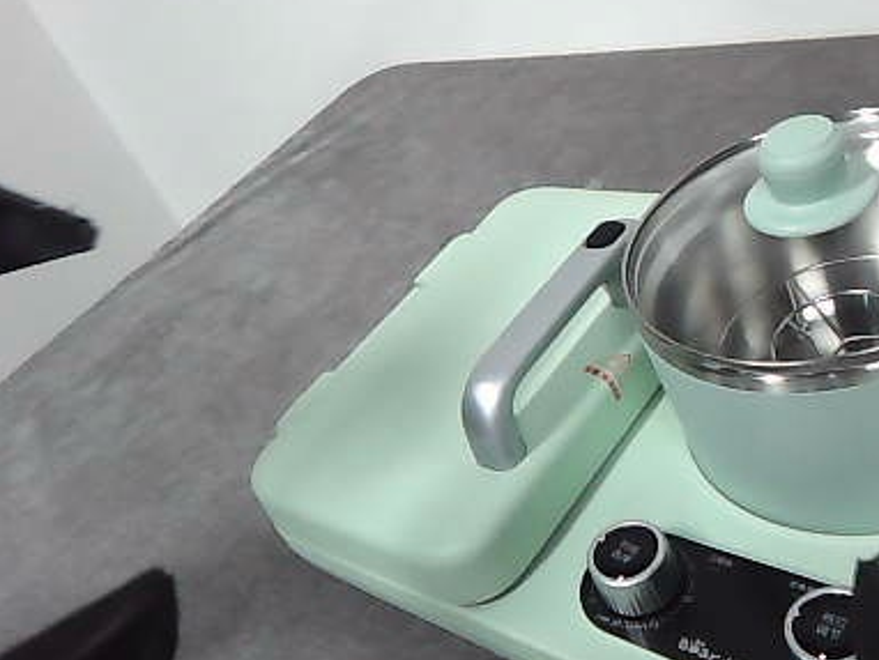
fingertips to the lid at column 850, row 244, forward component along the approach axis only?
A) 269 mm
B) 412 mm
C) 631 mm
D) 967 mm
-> A
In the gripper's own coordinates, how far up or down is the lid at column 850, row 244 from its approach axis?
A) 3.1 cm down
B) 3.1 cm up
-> A
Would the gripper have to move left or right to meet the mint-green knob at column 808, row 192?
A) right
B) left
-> A
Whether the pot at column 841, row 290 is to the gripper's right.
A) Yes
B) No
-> A
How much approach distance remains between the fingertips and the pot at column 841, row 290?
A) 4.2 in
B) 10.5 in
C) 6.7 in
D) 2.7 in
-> B
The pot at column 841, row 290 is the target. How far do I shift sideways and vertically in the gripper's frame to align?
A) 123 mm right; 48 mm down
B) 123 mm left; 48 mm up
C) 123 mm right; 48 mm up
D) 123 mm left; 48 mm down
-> A
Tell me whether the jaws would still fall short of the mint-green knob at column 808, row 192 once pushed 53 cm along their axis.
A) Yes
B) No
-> B
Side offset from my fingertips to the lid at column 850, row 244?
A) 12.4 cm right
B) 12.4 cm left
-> A
